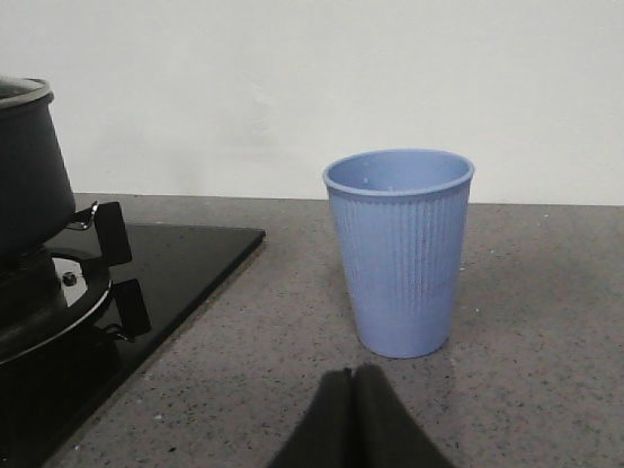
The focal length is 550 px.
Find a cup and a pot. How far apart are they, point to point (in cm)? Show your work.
Cup: at (398, 200), depth ≈ 25.9 cm
Pot: at (32, 196), depth ≈ 33.0 cm
Difference in the image plane ≈ 21.2 cm
Depth difference = 33.0 − 25.9 = 7.1 cm
Distance = √(difference in the image plane² + depth difference²) = √(21.2² + 7.1²) = 22.4 cm
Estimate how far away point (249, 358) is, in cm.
33.1
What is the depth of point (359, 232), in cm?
27.7
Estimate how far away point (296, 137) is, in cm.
55.7
